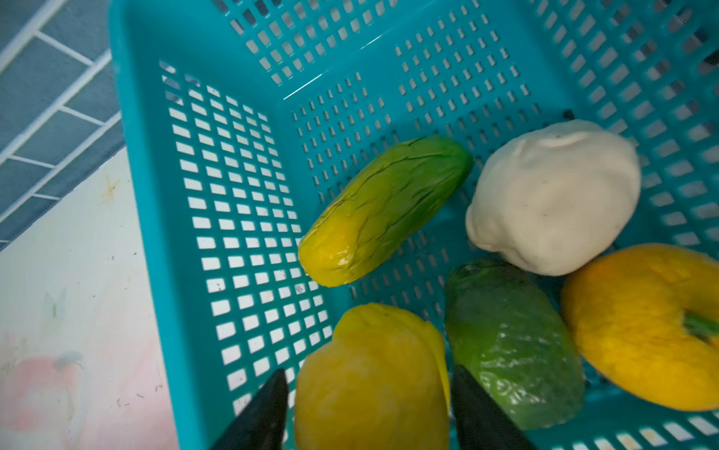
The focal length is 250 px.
### If I put my fingers on the right side of the yellow lemon, from the camera's view, are they between the yellow lemon and the green fruit at 509,351?
yes

### In a re-render with exponential distance fog, which would show stronger contrast, the yellow lemon or the long yellow-green fruit at 385,210?
the yellow lemon

### Would the yellow lemon lead if the yellow lemon and the green fruit at 509,351 got reeled in toward the camera together?
yes

### From the camera's view, which way should the yellow lemon not be slid if it is meant to get closer to the green fruit at 509,351 sideways: left or right?
left

### Which way should the teal basket at 233,195 slide to get closer to the centre of the photo, right or left?
right

### Viewed from the camera, which direction does the cream-white fruit at 556,195 move if it trades places with the long yellow-green fruit at 385,210: right or left?
left

